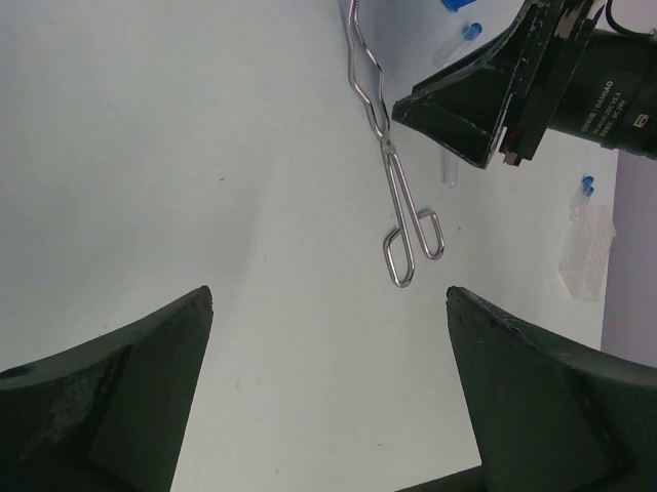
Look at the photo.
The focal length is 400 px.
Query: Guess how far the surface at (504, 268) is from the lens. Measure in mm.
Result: 468 millimeters
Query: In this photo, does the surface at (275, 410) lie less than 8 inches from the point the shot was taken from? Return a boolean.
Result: false
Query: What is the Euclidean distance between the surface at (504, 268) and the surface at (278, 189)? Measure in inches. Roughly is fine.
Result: 13 inches
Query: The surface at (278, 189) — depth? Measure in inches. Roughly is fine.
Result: 10 inches
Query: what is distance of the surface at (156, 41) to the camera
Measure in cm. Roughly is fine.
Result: 21 centimeters
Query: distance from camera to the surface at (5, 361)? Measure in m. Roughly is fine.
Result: 0.17 meters
